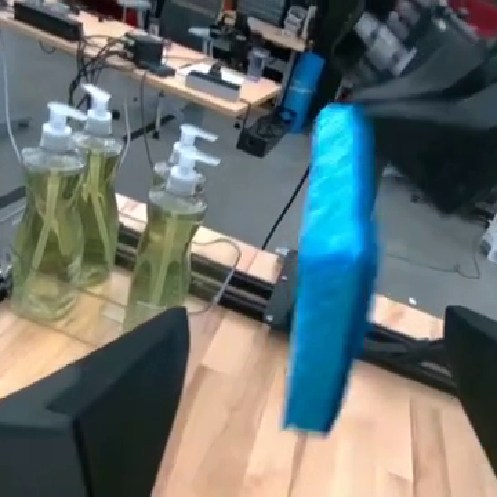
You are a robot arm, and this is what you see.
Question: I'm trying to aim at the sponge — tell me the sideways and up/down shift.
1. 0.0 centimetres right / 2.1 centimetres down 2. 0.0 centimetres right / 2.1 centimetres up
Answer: 2

